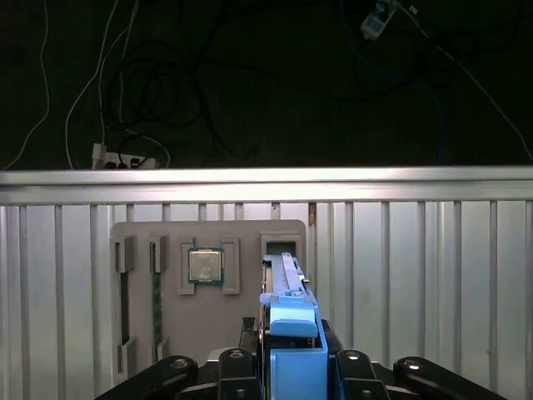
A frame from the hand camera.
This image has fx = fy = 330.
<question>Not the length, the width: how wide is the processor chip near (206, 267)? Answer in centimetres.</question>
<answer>3.5</answer>
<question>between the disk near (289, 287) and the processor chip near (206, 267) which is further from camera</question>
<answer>processor chip</answer>
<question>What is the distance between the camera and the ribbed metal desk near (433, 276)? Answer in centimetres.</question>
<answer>36.3</answer>
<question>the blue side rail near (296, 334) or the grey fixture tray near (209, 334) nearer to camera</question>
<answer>blue side rail</answer>
